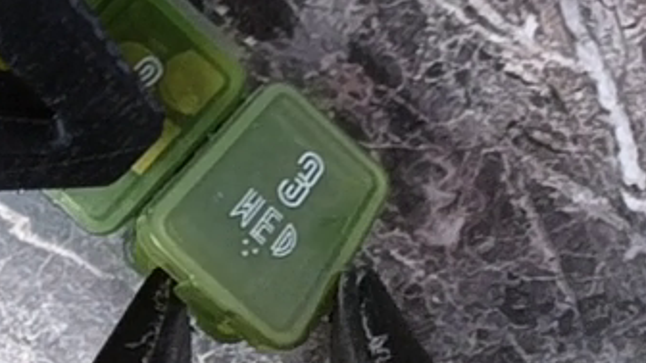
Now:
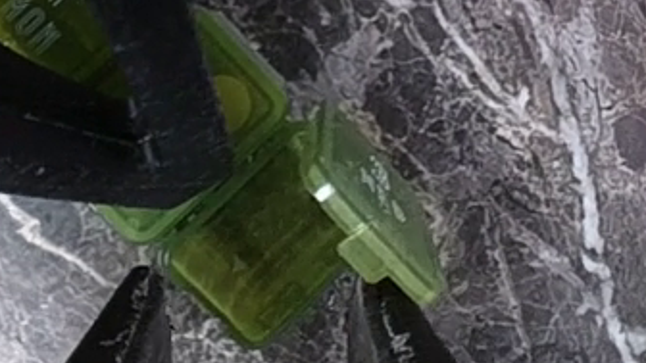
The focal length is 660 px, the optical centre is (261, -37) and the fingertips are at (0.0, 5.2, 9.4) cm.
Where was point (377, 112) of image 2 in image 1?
[365, 63]
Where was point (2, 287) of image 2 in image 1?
[3, 289]
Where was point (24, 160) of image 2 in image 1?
out of view
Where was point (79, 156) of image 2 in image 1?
out of view
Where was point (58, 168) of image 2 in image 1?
out of view
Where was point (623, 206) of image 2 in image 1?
out of view
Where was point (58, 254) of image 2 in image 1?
[52, 250]
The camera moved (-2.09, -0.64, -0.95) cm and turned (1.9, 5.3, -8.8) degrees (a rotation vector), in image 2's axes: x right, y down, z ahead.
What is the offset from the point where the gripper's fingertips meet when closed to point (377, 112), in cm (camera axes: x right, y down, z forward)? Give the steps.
In image 1: (365, 63)
Lens distortion: small
Without the rotation = (365, 63) rotated by (-1.9, -5.3, 8.8) degrees = (286, 94)
Shift in x = 286 - 377 = -91 px
Pixels from centre = 286 - 261 = 25 px
Depth = (focal length * move right - pixels from centre * move ahead) / shift = (660 * (-2.09) - 25 * (-0.95)) / (-91) = (-1379.4 - (-23.75)) / (-91) = -1355.65 / (-91) = 14.9 cm
Right of the camera ≈ 2.7 cm
Down from the camera ≈ 3.5 cm
From the fingertips = (right, down, depth) - fingertips = (2.7, 3.5, 14.9) - (0.0, 5.2, 9.4) = (2.7, -1.7, 5.5) cm
Would closing now pinch that exact spot? no
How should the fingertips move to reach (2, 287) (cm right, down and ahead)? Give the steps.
In image 1: (3, 289)
Lens distortion: too large to triangulate
Depth ≈ 12.4 cm
Right of the camera ≈ -5.6 cm
Down from the camera ≈ 7.0 cm
From the fingertips = (right, down, depth) - fingertips = (-5.6, 7.0, 12.4) - (0.0, 5.2, 9.4) = (-5.6, 1.8, 3.0) cm
Would closing now pinch that exact spot? no
